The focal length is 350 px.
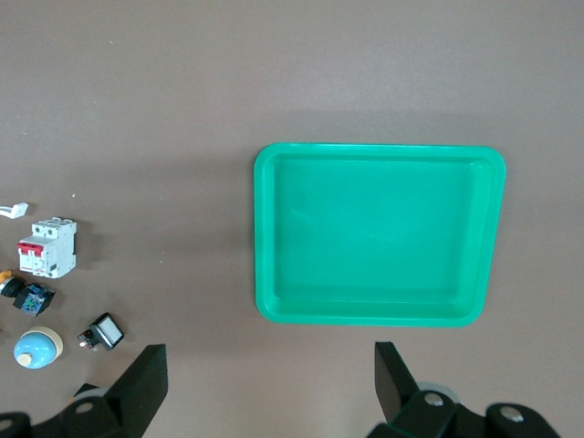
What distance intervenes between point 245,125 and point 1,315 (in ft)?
1.670

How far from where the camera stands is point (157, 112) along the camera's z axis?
1.575 feet

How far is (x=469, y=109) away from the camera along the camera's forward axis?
18.29 inches

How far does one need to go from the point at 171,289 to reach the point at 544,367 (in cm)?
60.6

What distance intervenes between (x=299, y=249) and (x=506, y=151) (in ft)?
1.038

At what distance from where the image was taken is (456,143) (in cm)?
47.6

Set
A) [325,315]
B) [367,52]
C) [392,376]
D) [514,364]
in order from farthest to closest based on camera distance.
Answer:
[514,364] > [325,315] > [367,52] > [392,376]

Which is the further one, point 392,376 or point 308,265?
point 308,265

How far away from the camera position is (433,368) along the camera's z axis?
56.7cm

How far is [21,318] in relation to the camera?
0.572 m

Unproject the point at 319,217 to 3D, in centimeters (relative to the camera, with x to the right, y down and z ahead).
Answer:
(3.7, -0.4, 51.1)

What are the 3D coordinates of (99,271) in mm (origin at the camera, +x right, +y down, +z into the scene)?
(-302, 79, 545)

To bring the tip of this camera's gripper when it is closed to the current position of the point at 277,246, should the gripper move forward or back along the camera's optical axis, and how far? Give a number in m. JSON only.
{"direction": "forward", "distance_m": 0.360}

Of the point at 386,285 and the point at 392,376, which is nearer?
the point at 392,376

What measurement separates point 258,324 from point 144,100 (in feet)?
1.207

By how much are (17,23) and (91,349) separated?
0.486 m

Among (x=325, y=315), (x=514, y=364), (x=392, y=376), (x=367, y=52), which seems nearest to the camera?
(x=392, y=376)

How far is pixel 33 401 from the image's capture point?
2.013ft

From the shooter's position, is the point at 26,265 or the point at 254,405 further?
the point at 254,405

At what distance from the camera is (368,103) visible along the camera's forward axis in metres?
0.467

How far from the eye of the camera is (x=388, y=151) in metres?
0.464

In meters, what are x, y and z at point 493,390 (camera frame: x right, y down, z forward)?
(0.326, 0.278, 0.574)

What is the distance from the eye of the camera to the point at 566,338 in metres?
0.546

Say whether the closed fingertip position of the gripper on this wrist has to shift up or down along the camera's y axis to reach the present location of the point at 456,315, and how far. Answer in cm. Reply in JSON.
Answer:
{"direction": "down", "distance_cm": 8.1}

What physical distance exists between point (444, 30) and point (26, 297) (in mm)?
699

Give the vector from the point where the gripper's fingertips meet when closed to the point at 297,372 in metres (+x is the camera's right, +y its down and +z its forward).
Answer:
(0.017, 0.191, 0.415)

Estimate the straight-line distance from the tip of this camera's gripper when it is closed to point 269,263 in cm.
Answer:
35.7
